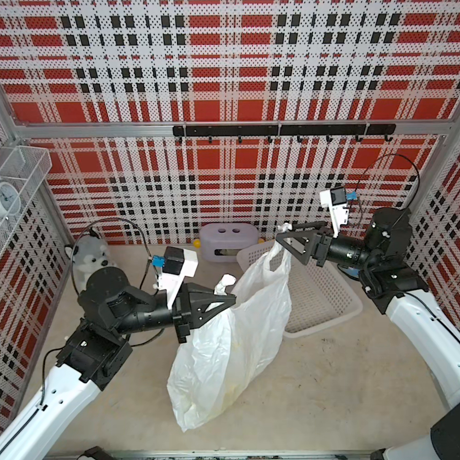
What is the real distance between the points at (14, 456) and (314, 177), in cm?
102.4
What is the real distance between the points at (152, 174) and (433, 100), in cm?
80.2
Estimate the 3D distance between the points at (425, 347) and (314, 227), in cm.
31.4
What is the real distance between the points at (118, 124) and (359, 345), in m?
0.925
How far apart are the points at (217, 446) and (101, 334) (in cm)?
45.6
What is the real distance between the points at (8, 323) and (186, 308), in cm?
65.9
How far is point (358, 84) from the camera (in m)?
0.845
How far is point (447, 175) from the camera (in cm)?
97.6
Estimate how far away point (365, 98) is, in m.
0.876
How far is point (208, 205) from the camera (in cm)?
116.4
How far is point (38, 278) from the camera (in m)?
1.055
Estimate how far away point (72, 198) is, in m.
1.112
